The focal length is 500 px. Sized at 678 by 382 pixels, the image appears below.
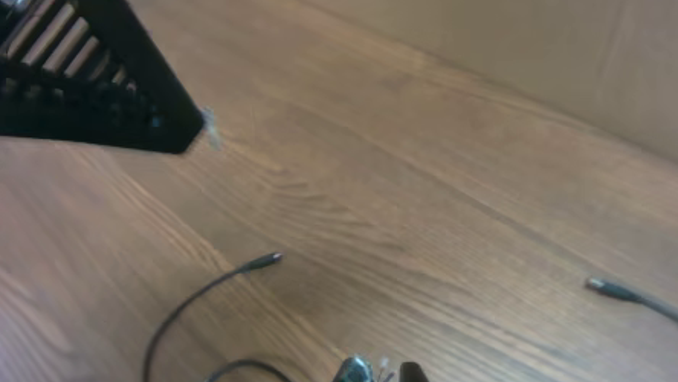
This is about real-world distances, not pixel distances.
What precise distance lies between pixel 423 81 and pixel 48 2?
1.833ft

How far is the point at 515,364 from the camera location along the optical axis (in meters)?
0.42

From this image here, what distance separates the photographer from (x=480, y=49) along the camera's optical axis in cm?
60.4

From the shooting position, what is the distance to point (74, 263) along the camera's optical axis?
0.59 meters

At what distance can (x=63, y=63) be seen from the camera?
14.1 centimetres

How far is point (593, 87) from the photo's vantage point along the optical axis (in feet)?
1.70

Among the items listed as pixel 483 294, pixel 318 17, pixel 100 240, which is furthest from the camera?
pixel 318 17

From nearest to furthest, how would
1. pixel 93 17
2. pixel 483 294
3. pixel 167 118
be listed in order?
pixel 93 17, pixel 167 118, pixel 483 294

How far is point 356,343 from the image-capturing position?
0.46 metres

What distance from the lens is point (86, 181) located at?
0.66 m

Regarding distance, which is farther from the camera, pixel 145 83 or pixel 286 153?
pixel 286 153

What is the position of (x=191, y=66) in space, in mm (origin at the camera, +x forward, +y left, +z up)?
(767, 216, 184)

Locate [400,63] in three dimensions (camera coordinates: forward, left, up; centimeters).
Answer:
(67.9, -8.6, 17.5)

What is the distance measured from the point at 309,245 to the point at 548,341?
258 millimetres

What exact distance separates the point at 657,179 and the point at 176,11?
76.8 centimetres

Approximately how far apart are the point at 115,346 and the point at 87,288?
8.5 centimetres

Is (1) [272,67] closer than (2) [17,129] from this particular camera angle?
No

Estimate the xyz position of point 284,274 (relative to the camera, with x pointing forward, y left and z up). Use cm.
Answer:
(52.1, 5.4, -8.6)

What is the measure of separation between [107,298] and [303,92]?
13.52 inches

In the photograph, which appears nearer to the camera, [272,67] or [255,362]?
[255,362]

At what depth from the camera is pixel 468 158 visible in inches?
22.04

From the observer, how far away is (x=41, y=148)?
718mm

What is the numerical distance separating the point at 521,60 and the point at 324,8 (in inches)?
13.73
